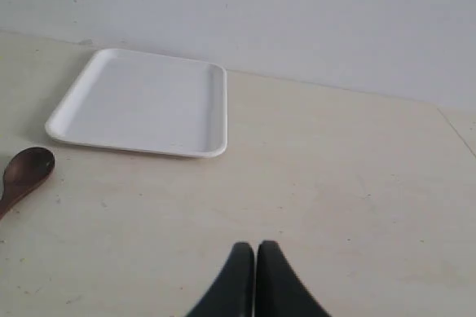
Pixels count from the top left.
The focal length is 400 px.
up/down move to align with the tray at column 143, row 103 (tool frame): Down 3.8 cm
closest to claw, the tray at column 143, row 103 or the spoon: The spoon
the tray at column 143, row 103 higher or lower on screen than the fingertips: Higher
